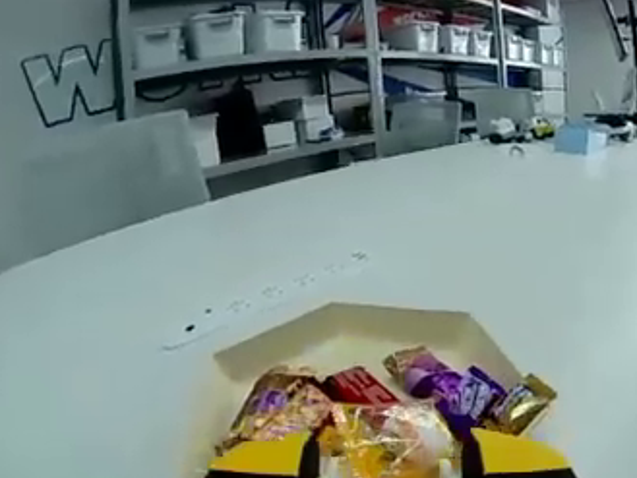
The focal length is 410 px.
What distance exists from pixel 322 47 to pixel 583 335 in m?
2.868

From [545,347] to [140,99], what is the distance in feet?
8.247

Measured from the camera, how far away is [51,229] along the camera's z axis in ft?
2.770

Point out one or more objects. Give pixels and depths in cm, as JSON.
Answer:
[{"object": "shallow cream tray", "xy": [341, 333], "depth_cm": 31.8}]

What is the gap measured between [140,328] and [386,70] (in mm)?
3048

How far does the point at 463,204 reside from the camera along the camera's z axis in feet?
2.198

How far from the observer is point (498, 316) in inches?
12.93

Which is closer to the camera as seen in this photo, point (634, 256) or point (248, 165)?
point (634, 256)

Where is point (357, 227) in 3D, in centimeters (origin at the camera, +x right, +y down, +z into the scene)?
(5.9, -1.8, 62.2)

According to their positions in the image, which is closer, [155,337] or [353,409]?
[353,409]

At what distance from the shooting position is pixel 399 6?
301.4 cm

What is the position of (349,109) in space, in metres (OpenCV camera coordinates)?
(0.211, -0.972, 2.960)

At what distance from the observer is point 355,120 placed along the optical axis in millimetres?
2998

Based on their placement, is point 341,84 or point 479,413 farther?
point 341,84

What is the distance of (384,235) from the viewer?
0.575 metres

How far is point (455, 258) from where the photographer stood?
45.9cm

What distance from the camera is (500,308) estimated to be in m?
0.338

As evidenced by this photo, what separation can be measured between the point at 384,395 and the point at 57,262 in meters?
0.756
